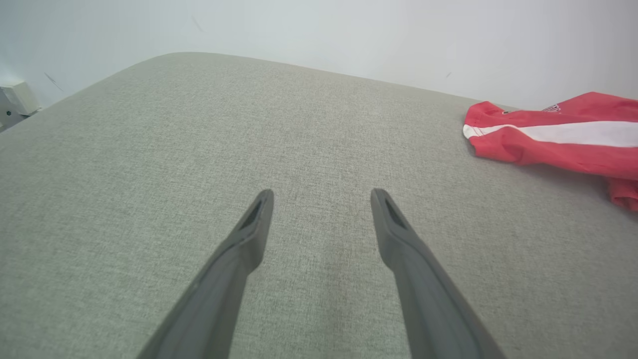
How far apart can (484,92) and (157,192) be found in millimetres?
689

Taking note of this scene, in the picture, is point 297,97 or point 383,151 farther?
point 297,97

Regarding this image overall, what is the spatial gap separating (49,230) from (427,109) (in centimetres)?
39.5

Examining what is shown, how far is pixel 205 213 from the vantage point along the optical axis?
0.568 feet

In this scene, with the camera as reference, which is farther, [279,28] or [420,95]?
[279,28]

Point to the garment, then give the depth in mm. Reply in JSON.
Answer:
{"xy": [549, 135], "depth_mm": 240}

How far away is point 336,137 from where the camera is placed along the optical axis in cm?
24.3

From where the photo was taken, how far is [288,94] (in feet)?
0.987

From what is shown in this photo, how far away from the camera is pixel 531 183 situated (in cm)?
23.2

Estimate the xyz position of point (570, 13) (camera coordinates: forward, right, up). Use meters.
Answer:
(0.446, 0.512, 0.359)

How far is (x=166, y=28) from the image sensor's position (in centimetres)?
52.4

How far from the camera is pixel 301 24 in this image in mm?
507

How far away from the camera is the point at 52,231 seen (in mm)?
154

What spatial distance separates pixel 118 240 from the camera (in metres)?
0.155

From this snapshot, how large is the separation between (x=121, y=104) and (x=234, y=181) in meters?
0.181

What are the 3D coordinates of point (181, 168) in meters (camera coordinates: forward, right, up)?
(0.196, -0.112, 0.018)

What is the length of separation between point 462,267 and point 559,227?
11.3 cm
